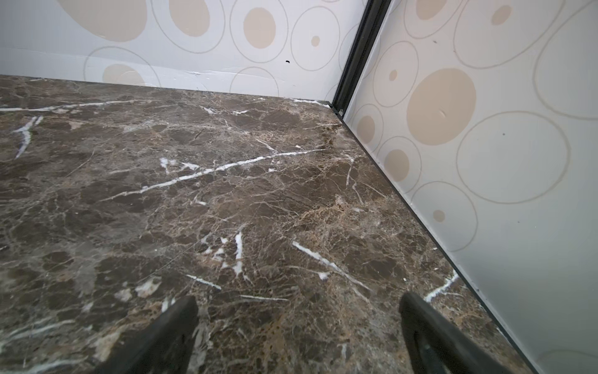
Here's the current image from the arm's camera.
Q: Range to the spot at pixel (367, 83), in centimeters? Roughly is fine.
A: 44 centimetres
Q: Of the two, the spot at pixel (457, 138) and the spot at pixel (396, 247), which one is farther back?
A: the spot at pixel (457, 138)
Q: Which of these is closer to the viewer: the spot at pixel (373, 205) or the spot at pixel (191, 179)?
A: the spot at pixel (191, 179)
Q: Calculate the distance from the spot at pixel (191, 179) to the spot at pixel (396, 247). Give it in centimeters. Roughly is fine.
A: 25 centimetres
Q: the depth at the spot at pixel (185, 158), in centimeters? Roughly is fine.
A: 25 centimetres
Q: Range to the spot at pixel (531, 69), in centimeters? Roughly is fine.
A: 23 centimetres
